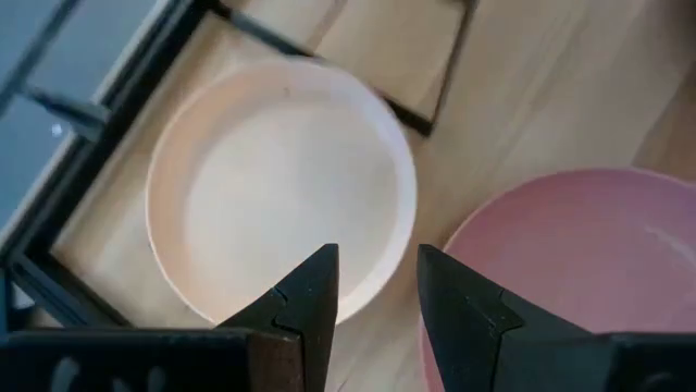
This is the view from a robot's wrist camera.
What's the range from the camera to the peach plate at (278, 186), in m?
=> 0.254
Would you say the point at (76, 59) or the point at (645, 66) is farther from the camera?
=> point at (76, 59)
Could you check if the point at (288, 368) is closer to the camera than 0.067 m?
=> yes
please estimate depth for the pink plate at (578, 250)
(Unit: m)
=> 0.220
